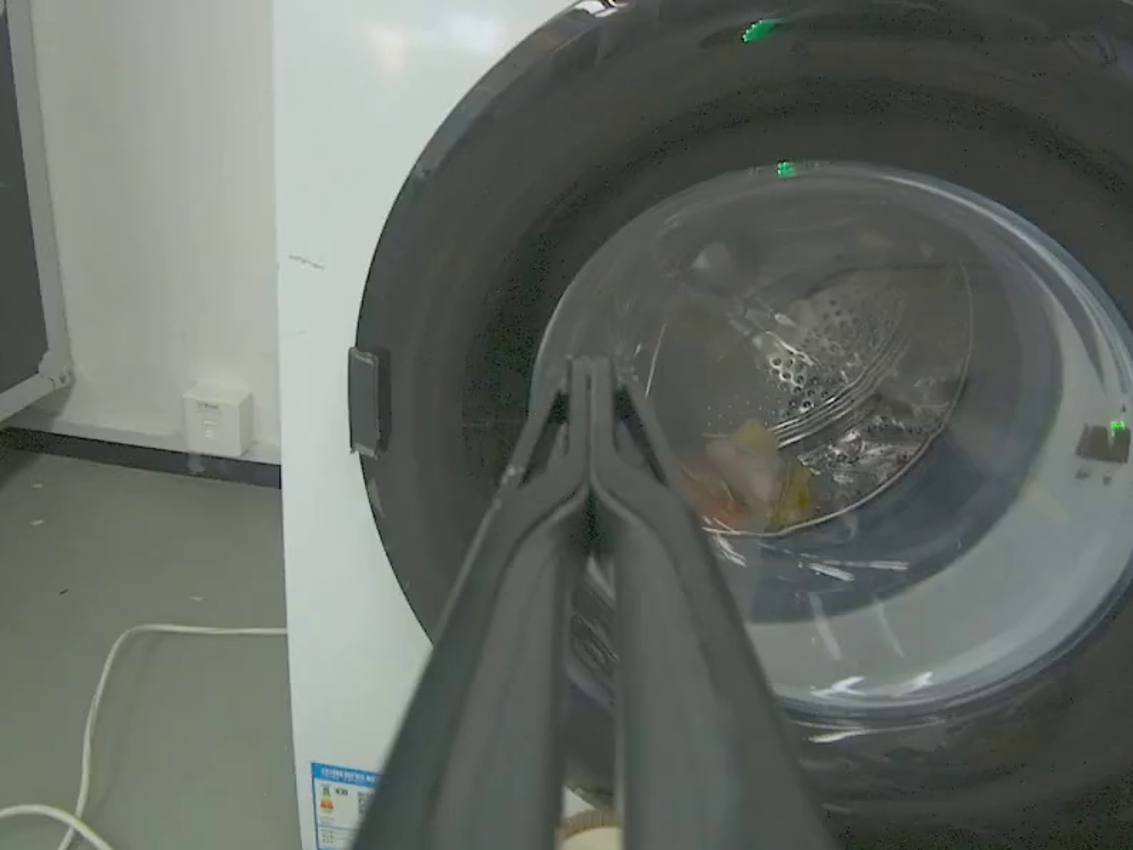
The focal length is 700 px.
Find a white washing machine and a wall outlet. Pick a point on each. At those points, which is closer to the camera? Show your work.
White washing machine: pixel (892, 133), depth ≈ 33.7 cm
Wall outlet: pixel (214, 400), depth ≈ 104.1 cm
Depths: 33.7 < 104.1
Closer: white washing machine
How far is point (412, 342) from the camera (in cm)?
38.2
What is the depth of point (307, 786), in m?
0.543
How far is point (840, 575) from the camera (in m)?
0.479
